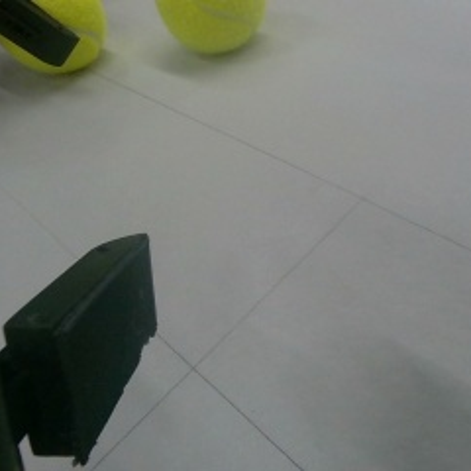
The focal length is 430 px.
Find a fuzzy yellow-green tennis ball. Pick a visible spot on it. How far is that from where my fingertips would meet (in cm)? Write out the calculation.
Where the fingertips would meet: pixel (321, 260), depth ≈ 11.2 cm
Fuzzy yellow-green tennis ball: pixel (214, 24), depth ≈ 24.1 cm
Ahead = object depth - fingertip depth = 24.1 - 11.2 = 12.9 cm
Right of the fingertips ≈ -5.0 cm
Down from the fingertips ≈ -12.6 cm
Distance = √(ahead² + right² + down²) = √(12.9² + (-5.0)² + (-12.6)²) = 18.7 cm
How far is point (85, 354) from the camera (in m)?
0.07
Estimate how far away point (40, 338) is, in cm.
6.0
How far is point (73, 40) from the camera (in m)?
0.24
